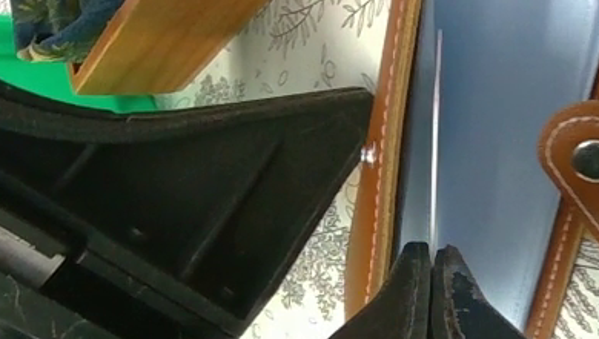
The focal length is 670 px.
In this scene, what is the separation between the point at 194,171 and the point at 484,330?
4.64 inches

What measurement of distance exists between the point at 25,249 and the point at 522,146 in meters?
0.122

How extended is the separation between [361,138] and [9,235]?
0.309ft

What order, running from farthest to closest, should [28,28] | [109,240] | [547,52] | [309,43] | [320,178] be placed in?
[28,28] → [309,43] → [320,178] → [109,240] → [547,52]

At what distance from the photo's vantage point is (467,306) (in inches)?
3.91

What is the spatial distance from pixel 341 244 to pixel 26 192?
4.27 inches

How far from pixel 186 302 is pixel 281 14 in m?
0.124

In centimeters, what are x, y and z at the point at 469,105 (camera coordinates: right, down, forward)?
(4.1, -1.5, 15.4)

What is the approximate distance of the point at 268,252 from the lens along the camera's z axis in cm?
19.9

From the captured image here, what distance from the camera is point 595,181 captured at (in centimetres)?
13.4

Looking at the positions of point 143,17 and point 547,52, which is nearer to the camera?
point 547,52

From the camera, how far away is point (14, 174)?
0.574 feet

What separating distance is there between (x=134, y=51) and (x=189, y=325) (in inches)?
5.37

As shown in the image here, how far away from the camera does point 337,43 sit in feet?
0.771

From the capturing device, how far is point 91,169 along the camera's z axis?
18.4 centimetres

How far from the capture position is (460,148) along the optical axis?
0.156 m

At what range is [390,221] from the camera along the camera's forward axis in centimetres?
16.1

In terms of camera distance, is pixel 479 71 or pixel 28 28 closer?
pixel 479 71

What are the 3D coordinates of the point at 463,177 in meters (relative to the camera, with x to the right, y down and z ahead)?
(0.040, 0.002, 0.157)

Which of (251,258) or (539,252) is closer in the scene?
(539,252)

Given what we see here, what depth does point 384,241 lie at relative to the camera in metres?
0.162

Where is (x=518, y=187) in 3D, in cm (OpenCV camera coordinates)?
(5.3, 0.5, 15.5)

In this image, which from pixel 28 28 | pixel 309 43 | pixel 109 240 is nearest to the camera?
pixel 109 240
